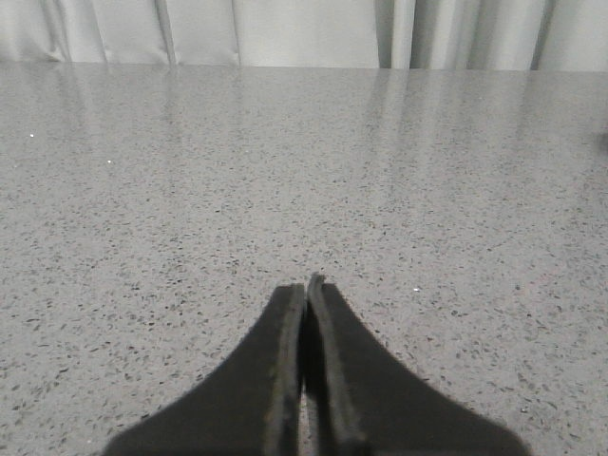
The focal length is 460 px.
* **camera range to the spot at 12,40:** 63.4 cm.
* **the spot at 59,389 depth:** 17.3 cm.
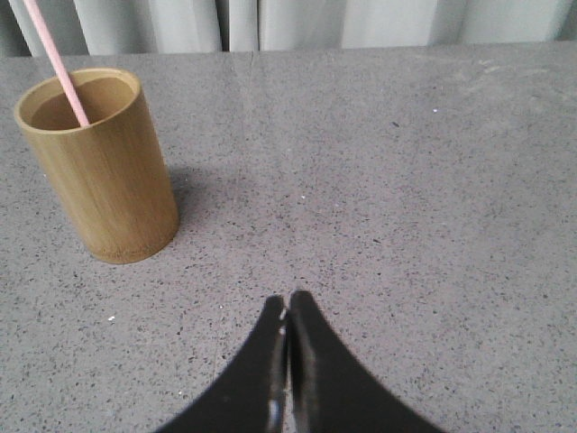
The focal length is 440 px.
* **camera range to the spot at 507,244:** 35.9 cm.
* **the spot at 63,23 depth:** 63.1 cm.
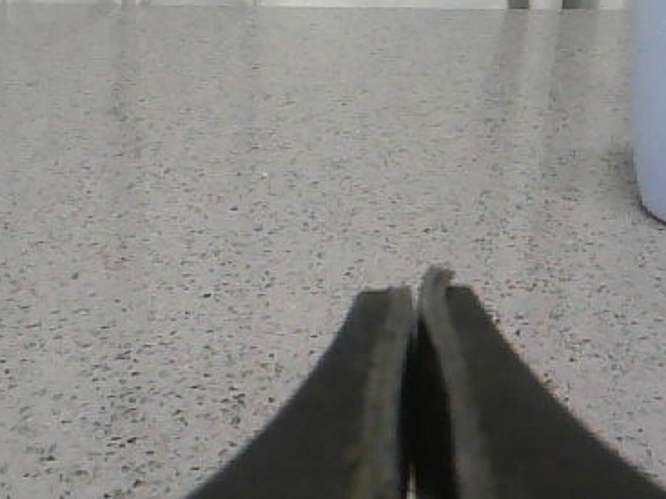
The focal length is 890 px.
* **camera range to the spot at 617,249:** 32.9 cm.
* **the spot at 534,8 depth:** 67.3 cm.
